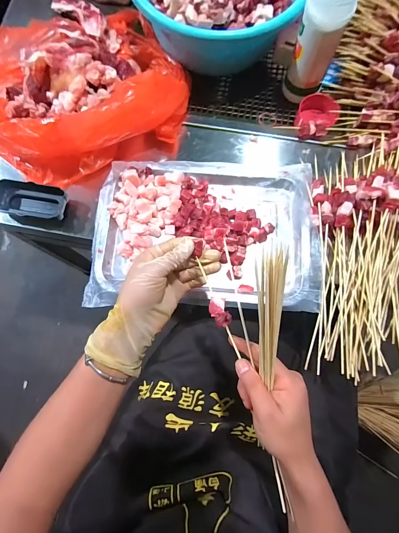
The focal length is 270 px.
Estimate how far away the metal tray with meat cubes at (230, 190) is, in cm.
39.7
